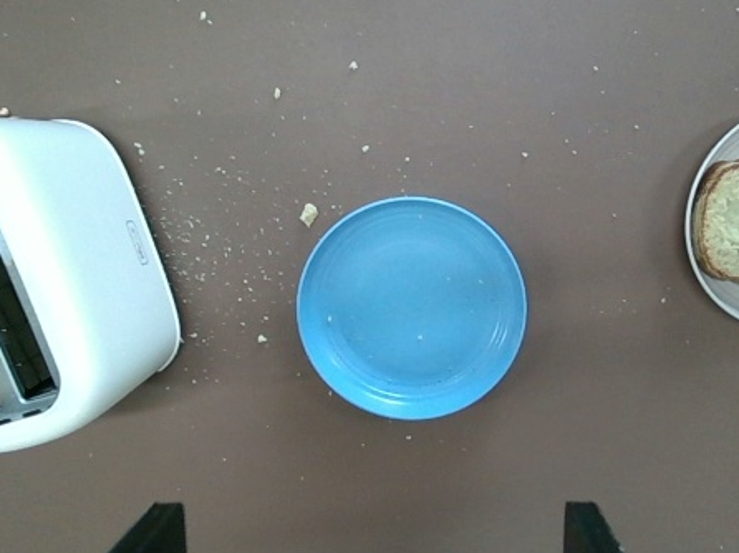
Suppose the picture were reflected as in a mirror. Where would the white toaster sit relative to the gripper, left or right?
Right.
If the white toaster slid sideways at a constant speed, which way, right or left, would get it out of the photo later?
Right.
